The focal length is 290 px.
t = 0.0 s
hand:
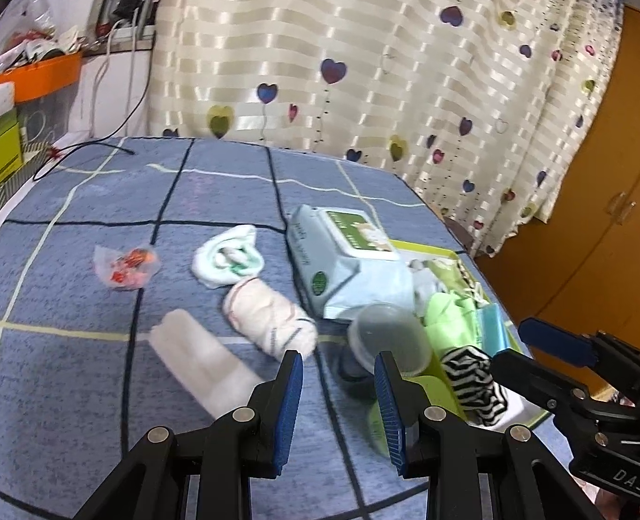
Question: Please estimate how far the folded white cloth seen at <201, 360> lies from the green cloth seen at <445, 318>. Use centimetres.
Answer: 24.6 centimeters

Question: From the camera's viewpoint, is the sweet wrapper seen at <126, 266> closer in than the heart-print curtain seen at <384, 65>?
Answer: Yes

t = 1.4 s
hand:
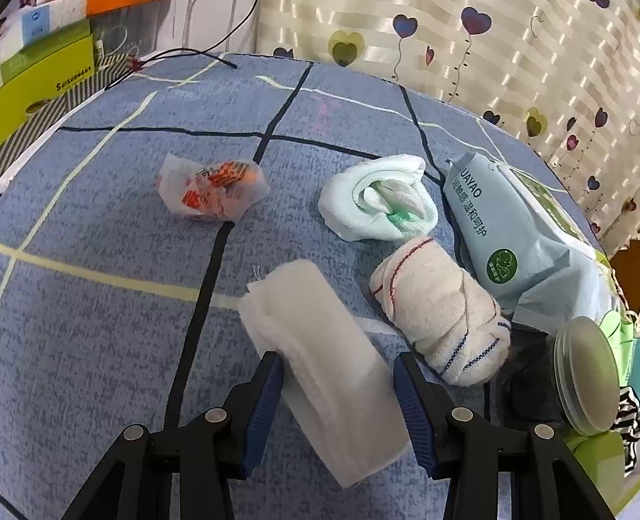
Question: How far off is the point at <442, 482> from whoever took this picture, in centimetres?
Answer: 10.2 centimeters

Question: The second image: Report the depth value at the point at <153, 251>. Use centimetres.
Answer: 14.8 centimeters

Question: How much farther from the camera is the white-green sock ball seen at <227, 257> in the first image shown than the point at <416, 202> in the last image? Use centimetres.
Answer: 10.5 centimeters

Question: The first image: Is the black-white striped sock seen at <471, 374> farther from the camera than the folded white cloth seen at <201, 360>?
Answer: Yes

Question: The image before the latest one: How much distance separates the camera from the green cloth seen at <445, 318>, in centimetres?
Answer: 29.0 centimeters

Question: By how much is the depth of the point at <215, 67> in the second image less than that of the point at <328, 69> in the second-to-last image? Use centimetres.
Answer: 23.9 centimeters

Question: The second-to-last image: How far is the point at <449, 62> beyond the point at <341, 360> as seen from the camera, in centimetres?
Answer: 30.5 centimeters

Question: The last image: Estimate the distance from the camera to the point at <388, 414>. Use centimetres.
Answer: 10.6 centimeters

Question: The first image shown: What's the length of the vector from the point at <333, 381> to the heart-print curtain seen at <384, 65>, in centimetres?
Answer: 65.6 centimeters

